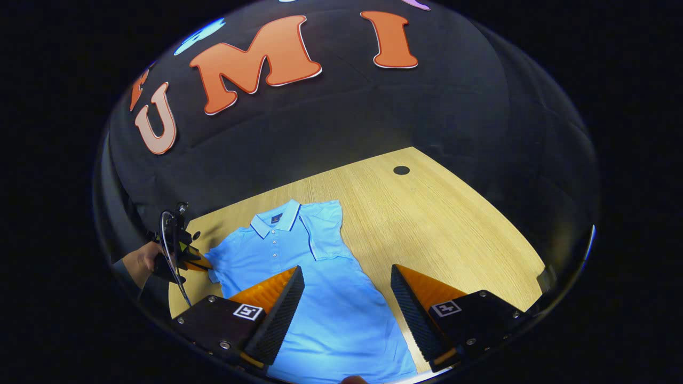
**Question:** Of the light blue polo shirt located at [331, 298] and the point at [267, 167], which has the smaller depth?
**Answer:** the light blue polo shirt located at [331, 298]

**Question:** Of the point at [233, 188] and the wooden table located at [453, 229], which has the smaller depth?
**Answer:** the wooden table located at [453, 229]

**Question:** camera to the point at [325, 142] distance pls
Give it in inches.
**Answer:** 20.3 inches

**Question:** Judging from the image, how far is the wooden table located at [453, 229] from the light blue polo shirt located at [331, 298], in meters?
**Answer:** 0.297 meters

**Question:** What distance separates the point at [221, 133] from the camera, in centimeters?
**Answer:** 37.4 centimeters

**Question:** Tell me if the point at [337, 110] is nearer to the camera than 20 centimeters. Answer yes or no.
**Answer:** no

